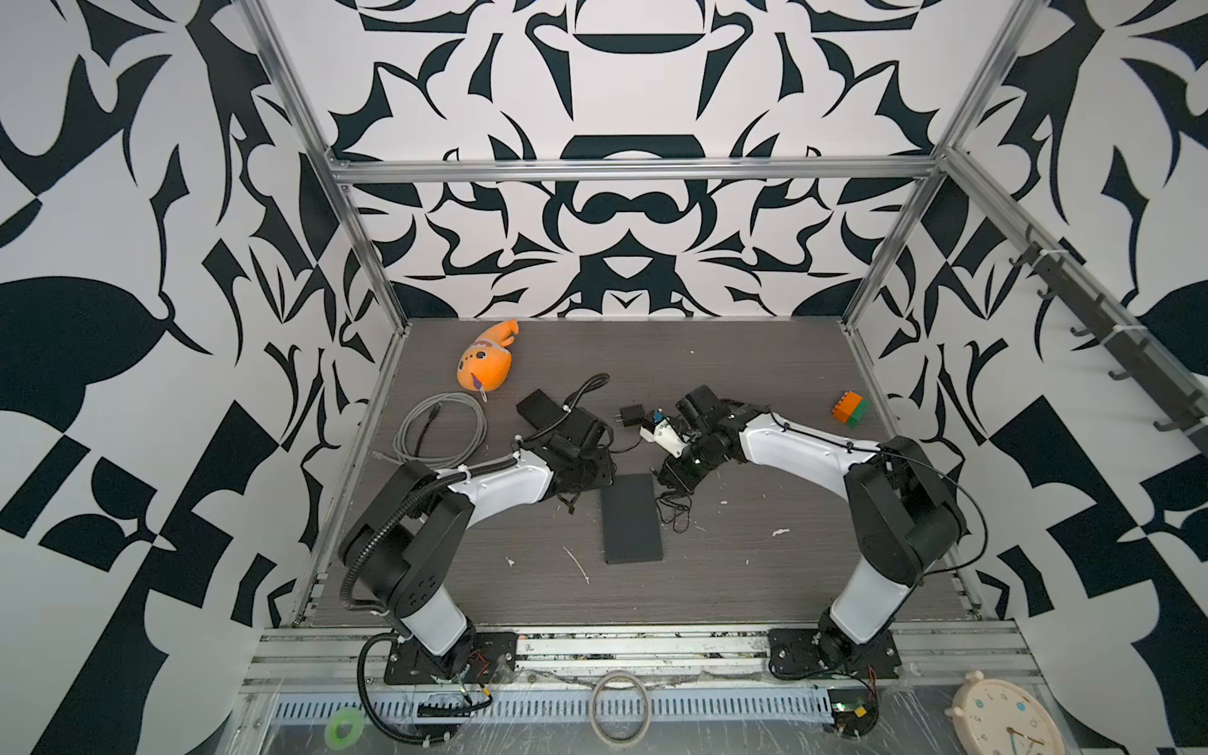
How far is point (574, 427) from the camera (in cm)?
73.7
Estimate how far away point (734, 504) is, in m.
0.93
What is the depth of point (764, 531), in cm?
89.4
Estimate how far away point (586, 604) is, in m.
0.81
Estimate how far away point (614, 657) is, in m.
0.77
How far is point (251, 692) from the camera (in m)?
0.73
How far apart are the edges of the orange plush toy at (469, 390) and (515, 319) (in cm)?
24.1
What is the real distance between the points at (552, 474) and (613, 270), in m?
0.66
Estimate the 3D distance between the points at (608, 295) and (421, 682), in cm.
88.5
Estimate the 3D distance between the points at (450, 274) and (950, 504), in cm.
108.3
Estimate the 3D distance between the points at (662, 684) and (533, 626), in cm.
22.1
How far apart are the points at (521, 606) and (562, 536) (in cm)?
13.4
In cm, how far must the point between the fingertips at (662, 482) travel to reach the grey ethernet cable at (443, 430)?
48.0
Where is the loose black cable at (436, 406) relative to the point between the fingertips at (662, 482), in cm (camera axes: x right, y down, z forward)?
-48.1, -13.3, 14.0
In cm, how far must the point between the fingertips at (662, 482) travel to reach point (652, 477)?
2.0
